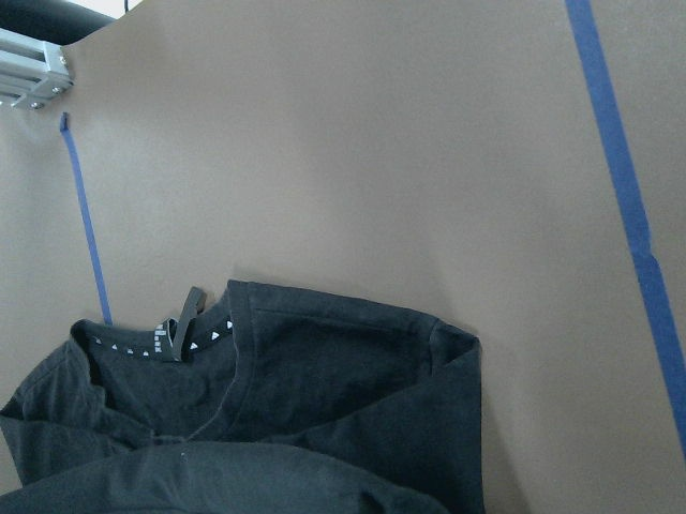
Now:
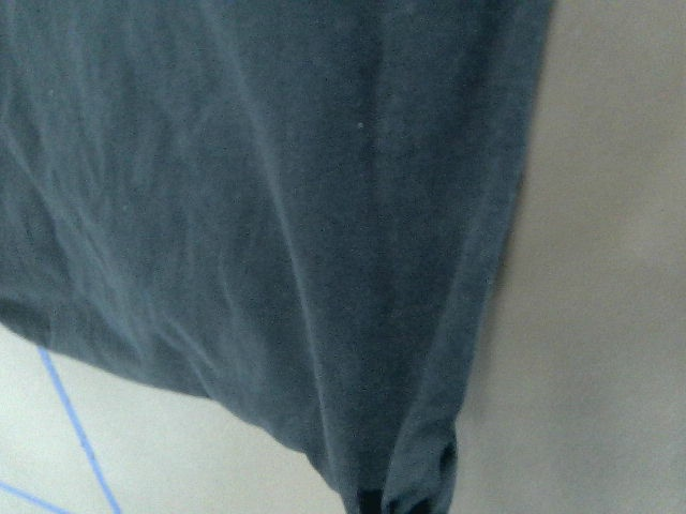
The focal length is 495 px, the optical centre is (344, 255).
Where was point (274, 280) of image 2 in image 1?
out of view
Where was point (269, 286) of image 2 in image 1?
out of view
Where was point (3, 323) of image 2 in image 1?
out of view
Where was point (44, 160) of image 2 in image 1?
out of view
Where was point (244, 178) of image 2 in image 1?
out of view
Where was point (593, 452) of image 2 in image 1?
out of view
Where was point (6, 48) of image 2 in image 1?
out of view
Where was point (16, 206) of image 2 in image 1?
out of view
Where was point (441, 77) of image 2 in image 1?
out of view
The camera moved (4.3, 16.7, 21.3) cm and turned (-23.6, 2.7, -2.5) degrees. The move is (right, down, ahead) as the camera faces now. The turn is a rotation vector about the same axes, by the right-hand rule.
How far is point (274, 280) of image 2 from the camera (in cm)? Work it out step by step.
In image 1: out of view, so can't triangulate
Depth by eye ≈ 19.0 cm
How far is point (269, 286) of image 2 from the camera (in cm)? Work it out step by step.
In image 1: out of view, so can't triangulate
Depth by eye ≈ 19.2 cm
